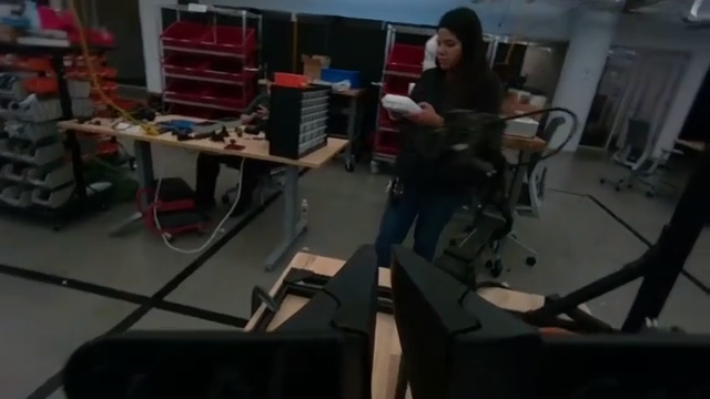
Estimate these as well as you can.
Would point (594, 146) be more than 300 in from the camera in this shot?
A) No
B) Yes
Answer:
A
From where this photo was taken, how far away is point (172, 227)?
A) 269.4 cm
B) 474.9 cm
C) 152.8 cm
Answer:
A
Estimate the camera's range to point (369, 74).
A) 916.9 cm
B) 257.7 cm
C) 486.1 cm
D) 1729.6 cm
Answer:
C
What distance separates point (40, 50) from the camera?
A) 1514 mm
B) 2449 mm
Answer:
B
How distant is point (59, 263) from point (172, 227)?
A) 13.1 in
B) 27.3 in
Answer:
B
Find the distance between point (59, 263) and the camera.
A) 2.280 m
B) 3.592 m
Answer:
A
